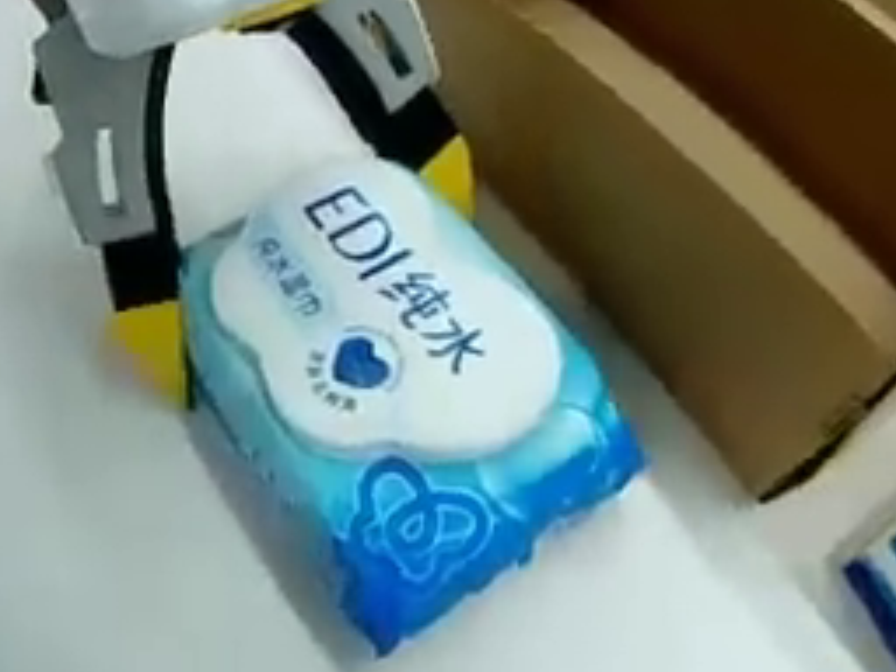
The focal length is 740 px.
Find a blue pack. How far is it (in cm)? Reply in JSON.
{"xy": [425, 421], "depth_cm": 17.9}
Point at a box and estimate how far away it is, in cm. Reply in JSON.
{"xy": [775, 148], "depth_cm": 31.9}
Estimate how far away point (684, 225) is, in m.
0.202
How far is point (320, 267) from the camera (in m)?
0.200
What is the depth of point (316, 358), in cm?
18.6
